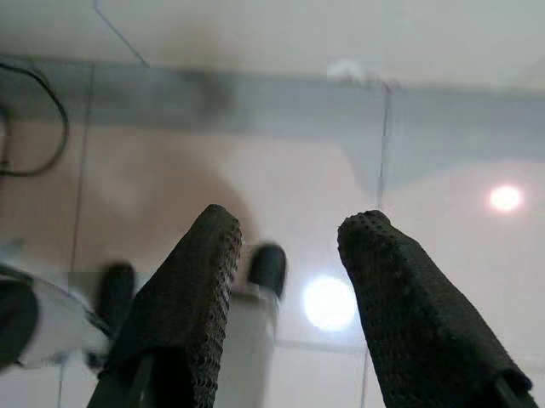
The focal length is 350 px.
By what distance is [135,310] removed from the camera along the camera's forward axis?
63 mm

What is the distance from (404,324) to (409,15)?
1.436 feet

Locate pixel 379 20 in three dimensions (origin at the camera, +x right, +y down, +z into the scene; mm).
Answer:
(133, -221, 417)

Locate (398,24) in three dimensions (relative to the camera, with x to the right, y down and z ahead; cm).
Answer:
(15.9, -21.9, 42.2)

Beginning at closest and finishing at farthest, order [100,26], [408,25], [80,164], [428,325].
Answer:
[428,325], [408,25], [100,26], [80,164]

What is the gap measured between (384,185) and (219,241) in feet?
1.992

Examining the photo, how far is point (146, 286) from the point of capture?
0.067 m

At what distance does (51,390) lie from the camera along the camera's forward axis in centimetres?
63.9

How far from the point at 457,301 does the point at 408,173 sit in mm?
627

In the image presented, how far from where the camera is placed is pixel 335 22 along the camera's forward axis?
0.430 m

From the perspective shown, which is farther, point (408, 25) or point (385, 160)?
point (385, 160)

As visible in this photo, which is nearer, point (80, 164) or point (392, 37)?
point (392, 37)

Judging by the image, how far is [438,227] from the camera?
2.079ft

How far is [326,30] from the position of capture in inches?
17.71

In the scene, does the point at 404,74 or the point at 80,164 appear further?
the point at 80,164

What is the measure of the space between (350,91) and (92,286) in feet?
2.034

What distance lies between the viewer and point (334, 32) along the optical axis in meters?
0.456

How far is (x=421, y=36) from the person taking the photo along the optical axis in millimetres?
444

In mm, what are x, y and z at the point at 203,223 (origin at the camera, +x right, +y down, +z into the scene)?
(-17, 6, 87)

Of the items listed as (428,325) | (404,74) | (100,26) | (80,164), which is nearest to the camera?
(428,325)

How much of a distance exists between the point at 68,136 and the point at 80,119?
0.135ft

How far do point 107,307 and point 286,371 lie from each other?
34.1 centimetres

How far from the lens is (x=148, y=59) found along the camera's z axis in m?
0.641
